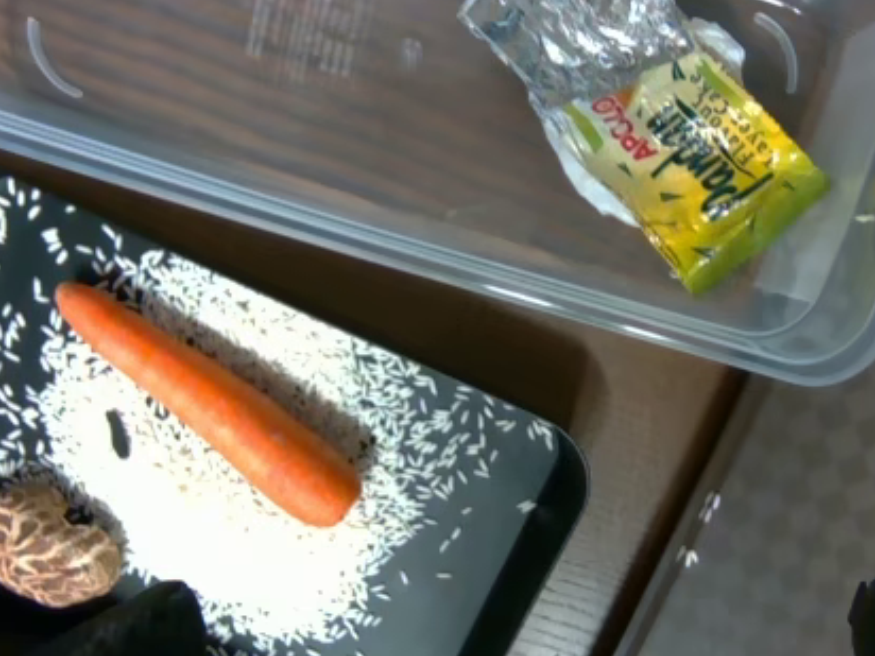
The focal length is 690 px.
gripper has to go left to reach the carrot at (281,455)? Yep.
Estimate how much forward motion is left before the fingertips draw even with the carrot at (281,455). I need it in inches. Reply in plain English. Looking down the gripper's axis, the fingertips are behind the carrot at (281,455) by 6in.
